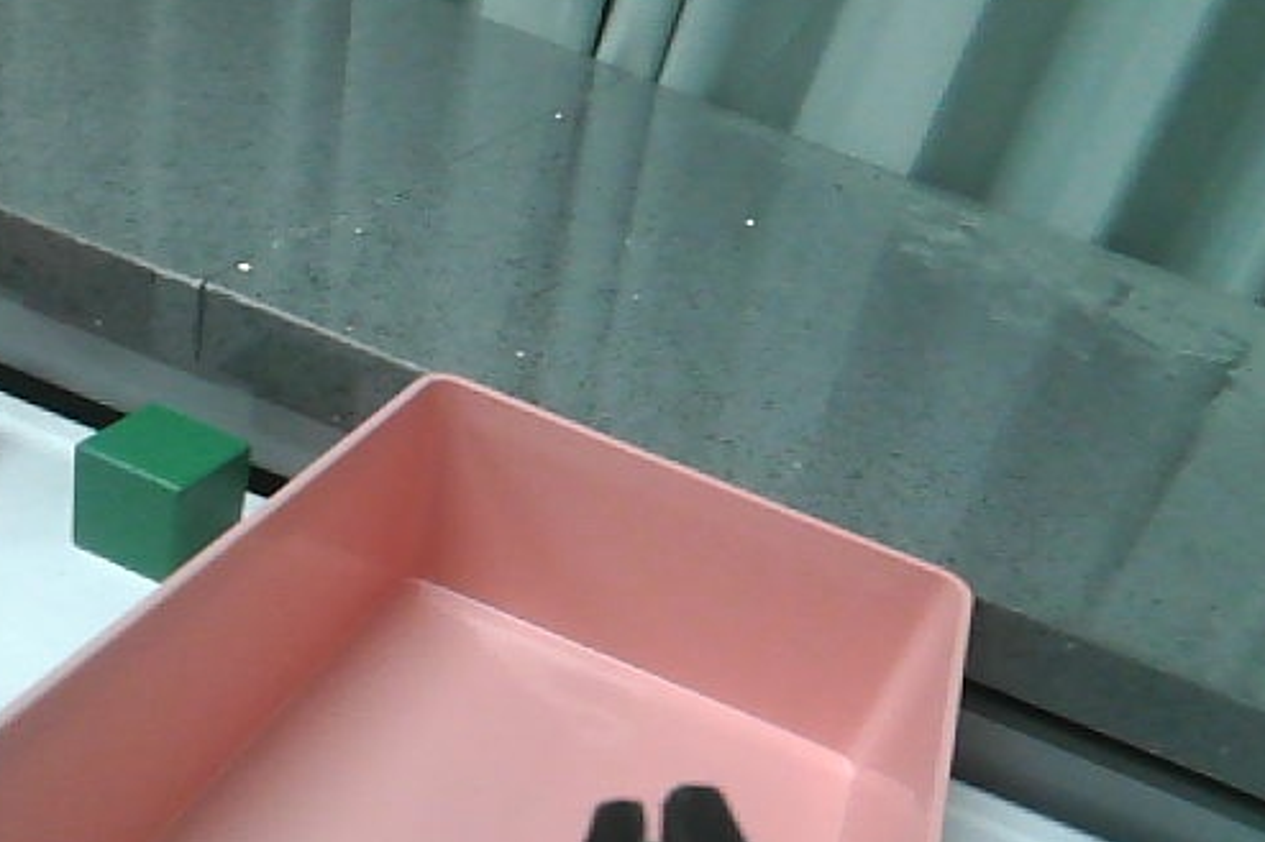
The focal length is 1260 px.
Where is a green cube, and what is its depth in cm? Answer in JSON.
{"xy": [160, 484], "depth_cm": 50.2}
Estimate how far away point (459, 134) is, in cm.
81.6
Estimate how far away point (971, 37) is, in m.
1.017
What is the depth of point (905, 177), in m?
1.072
